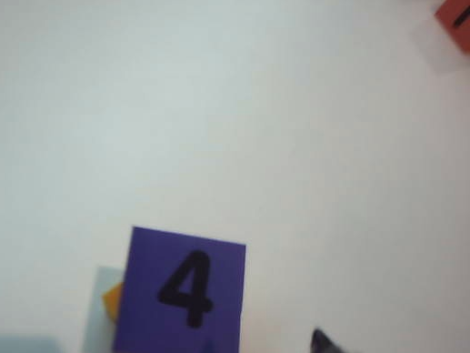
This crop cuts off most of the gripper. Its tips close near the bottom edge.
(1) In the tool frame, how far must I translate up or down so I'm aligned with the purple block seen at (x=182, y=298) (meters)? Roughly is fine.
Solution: For the arm to point straight at the purple block seen at (x=182, y=298), its up/down shift in the end effector's frame is 0.04 m down.
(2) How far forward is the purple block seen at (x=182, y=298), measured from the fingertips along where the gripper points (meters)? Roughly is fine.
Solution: The along-axis distance from the fingertips to the purple block seen at (x=182, y=298) works out to 0.06 m.
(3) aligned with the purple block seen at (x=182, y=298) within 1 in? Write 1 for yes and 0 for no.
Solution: 0
